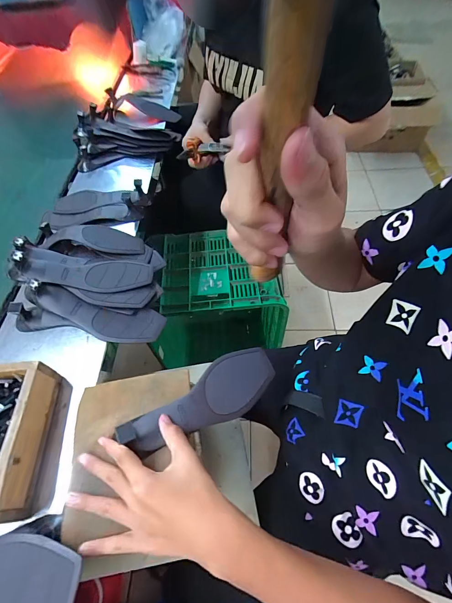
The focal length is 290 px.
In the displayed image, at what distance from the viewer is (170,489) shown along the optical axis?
0.969 feet

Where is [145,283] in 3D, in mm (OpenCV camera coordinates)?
(-146, -33, 528)

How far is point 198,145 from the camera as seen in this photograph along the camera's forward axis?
703 mm

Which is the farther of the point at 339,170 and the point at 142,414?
the point at 142,414

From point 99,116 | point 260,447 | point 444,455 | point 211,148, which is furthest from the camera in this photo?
point 260,447

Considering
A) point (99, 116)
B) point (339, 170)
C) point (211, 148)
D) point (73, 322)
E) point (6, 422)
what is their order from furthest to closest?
point (99, 116) → point (211, 148) → point (73, 322) → point (6, 422) → point (339, 170)

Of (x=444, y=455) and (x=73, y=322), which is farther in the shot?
(x=73, y=322)

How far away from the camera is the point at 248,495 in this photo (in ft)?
1.500

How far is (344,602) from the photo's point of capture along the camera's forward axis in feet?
0.858

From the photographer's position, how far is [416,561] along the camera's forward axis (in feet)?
1.037

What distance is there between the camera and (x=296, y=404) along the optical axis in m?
0.406

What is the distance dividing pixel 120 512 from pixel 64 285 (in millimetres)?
345

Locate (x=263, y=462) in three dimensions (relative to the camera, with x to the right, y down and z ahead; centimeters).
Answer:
(14.0, 60.5, 109.1)

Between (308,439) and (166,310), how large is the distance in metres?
0.472

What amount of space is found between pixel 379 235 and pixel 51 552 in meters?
0.487

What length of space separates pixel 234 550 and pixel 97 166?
2.721 feet

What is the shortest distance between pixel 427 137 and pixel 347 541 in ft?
8.242

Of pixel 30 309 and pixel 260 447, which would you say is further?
pixel 260 447

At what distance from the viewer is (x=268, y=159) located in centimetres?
14.3

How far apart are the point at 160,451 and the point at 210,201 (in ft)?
2.257

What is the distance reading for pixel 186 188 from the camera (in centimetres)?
79.8

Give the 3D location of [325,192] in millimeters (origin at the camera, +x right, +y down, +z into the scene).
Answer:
(52, -57, 153)

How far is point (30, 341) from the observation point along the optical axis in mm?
492
